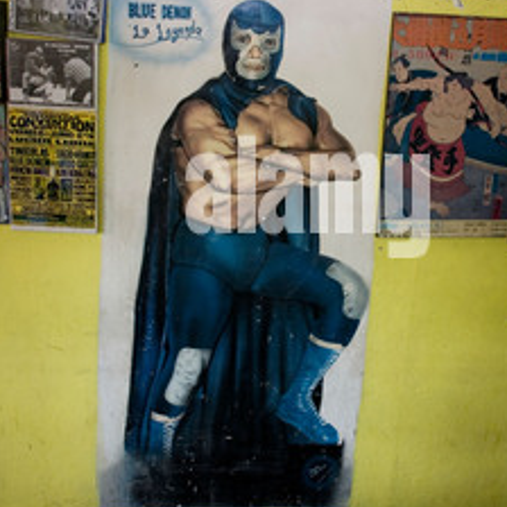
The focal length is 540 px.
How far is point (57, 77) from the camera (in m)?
1.952
